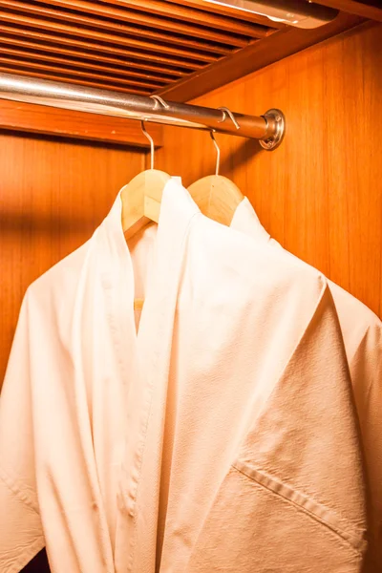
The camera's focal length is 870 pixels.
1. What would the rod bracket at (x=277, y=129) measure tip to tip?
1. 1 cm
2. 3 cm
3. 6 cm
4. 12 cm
3
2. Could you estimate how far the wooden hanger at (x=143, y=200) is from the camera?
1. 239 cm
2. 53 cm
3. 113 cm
3
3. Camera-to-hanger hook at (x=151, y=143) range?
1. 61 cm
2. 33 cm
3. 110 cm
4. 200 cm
3
